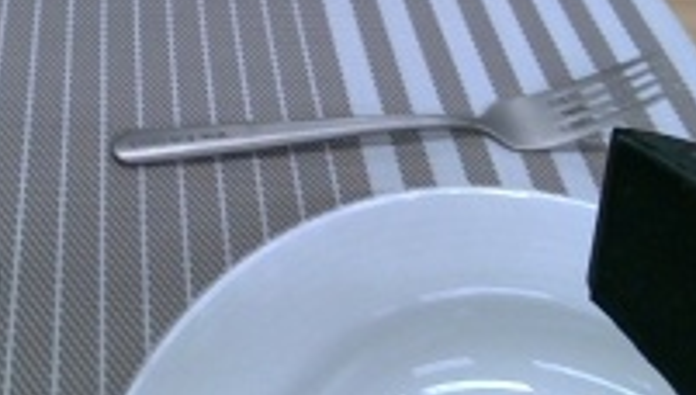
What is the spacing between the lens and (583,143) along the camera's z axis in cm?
28.5

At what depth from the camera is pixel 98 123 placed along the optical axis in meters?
0.25

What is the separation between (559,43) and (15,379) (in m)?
0.24

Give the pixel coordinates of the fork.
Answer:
(379,126)

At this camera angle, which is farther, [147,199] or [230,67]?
[230,67]

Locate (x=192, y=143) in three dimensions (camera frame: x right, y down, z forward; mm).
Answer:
(-53, -18, 250)

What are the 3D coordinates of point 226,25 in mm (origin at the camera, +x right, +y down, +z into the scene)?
(-48, -67, 287)

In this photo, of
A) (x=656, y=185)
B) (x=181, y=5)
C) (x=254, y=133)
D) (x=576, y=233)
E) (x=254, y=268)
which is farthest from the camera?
(x=181, y=5)

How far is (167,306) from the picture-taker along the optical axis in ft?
0.72

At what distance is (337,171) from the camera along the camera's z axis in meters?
0.26

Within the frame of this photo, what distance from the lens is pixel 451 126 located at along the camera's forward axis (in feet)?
0.91

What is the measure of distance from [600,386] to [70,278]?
14.9cm

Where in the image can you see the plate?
(465, 386)

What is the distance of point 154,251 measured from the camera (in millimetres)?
228

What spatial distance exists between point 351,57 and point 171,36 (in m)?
0.07

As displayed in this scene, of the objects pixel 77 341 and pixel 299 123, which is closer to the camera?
pixel 77 341

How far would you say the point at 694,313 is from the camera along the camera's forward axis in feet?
0.29

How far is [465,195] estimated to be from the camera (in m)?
0.21

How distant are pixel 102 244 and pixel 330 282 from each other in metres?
0.08
